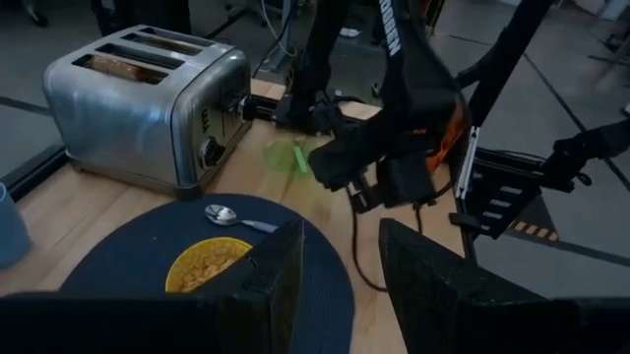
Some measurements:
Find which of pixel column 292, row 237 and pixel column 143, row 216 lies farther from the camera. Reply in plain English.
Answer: Pixel column 143, row 216 is more distant.
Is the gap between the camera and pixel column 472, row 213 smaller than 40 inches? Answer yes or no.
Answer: Yes.
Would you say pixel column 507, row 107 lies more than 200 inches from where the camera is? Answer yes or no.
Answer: No.
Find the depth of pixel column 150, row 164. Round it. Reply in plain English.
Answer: About 20 inches from the camera.
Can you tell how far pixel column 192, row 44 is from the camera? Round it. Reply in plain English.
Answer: About 23 inches from the camera.
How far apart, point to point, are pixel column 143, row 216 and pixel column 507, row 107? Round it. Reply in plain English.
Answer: They're about 135 inches apart.
